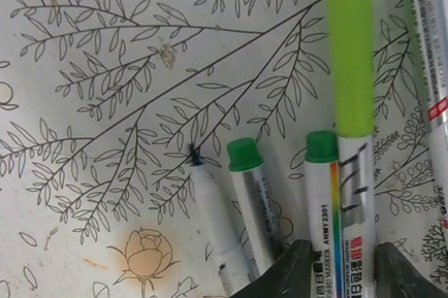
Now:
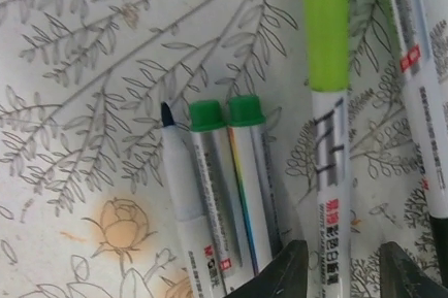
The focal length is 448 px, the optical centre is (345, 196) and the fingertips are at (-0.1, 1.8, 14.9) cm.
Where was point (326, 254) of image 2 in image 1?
[351, 287]
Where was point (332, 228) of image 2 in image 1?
[356, 263]
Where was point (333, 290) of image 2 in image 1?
out of view
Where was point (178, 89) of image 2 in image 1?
[210, 126]
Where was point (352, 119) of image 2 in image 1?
[377, 159]
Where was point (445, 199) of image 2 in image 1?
out of view
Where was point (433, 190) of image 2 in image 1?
out of view
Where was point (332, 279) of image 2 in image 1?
out of view
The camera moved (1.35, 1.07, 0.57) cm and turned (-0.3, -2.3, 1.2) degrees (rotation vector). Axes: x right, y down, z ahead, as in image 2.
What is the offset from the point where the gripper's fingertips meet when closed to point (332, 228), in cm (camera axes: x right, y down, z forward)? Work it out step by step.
In image 1: (356, 263)
Lens distortion: small
Corrected for the turn = (356, 263) rotated by (0.3, 2.3, -1.2) degrees = (375, 260)
Disparity in x = 375 − 332 = 43 px
Pixels from centre = 375 − 345 = 30 px
Depth = (focal length × move right − pixels from centre × move ahead) / disparity = (448 × 1.35 − 30 × 0.57) / 43 = (604.8 − 17.1) / 43 = 587.7 / 43 = 13.7 cm
Right of the camera = (x − centre x) × depth / focal length = (332 − 345) × 13.7 / 448 = -0.4 cm
Down from the camera = (y − centre y) × depth / focal length = (228 − 196) × 13.7 / 448 = 1.0 cm
From the fingertips = (right, down, depth) − fingertips = (-0.4, 1.0, 13.7) − (-0.1, 1.8, 14.9) = (-0.3, -0.8, -1.2) cm
Is that point where the fingertips would close? maybe
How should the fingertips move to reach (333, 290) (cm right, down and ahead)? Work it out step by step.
In image 1: out of view, so can't triangulate
Estimated depth ≈ 14.8 cm
Right of the camera = (x − centre x) × depth / focal length = (333 − 345) × 14.8 / 448 = -0.4 cm
Down from the camera = (y − centre y) × depth / focal length = (290 − 196) × 14.8 / 448 = 3.1 cm
From the fingertips = (right, down, depth) − fingertips = (-0.4, 3.1, 14.8) − (-0.1, 1.8, 14.9) = (-0.3, 1.3, -0.1) cm
Is that point where the fingertips would close? yes
